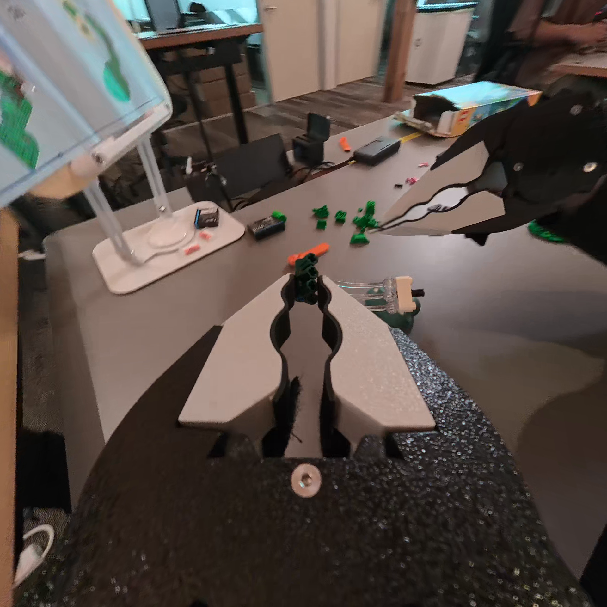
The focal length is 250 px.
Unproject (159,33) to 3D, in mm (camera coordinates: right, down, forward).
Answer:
(-759, -1425, 1341)

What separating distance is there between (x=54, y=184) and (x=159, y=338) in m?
0.179

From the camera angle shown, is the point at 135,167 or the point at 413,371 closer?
the point at 413,371

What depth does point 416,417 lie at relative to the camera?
2.57 inches

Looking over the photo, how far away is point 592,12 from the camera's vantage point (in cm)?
132.5

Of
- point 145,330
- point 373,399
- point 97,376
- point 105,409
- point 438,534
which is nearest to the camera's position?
point 438,534

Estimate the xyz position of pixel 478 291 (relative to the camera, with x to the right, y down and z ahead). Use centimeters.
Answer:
(22.6, -1.5, 32.9)

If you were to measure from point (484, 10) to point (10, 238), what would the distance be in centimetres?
617.7

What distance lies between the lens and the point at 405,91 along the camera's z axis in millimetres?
3637

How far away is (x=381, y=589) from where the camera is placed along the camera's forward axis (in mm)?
38

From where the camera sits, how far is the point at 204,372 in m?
0.076

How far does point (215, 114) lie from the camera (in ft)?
11.056

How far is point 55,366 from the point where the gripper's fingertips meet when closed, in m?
0.333

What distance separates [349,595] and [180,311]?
0.346 meters

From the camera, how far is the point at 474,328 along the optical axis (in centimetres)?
29.4

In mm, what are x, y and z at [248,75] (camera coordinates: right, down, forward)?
(-718, -3008, 3353)

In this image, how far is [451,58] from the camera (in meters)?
3.555

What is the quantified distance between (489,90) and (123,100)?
3.000ft

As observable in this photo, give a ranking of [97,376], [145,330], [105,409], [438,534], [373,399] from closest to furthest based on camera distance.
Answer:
[438,534]
[373,399]
[105,409]
[97,376]
[145,330]

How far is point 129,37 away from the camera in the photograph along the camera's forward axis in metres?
0.361

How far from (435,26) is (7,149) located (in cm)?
507.5

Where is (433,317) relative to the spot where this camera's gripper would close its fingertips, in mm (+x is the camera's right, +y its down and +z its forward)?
(156, 32, 155)

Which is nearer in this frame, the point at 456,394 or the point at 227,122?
the point at 456,394

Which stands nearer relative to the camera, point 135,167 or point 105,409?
point 105,409

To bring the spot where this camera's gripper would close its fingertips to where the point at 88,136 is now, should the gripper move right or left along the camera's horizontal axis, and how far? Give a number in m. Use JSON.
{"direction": "left", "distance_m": 0.226}

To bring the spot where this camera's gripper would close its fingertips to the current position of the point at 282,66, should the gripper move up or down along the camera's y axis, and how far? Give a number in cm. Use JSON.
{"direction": "up", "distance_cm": 324.7}

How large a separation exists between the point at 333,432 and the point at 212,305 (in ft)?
0.715
